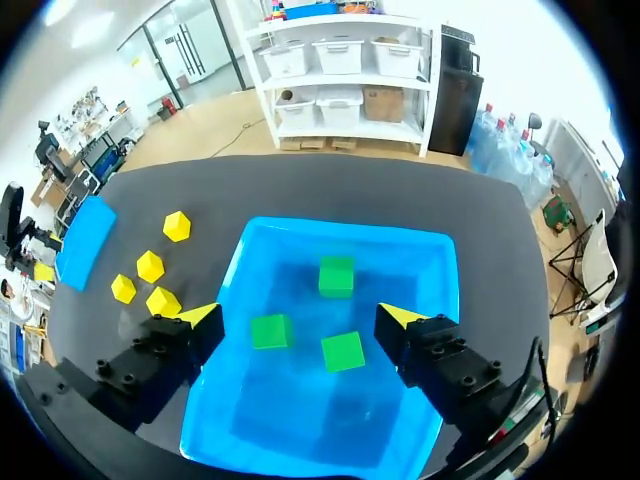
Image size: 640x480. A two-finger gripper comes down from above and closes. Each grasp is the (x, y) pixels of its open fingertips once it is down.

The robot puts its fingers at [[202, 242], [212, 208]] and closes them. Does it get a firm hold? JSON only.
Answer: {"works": false, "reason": "misses"}

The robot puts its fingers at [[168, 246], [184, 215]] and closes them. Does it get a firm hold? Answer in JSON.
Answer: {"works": true}

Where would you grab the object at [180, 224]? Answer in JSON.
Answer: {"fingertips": [[178, 246], [188, 213]]}

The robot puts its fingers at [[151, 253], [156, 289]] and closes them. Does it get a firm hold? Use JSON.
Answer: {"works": true}

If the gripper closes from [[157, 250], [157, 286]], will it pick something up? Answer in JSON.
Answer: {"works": true}

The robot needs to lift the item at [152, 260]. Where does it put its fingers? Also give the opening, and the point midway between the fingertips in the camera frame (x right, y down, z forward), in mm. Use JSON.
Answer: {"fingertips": [[143, 280], [165, 259]], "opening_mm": 55, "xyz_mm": [-228, 55, 249]}

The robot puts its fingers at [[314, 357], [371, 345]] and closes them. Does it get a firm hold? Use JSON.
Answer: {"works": true}

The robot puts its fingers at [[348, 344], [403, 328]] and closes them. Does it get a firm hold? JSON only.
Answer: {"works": false, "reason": "finger_hits_object"}

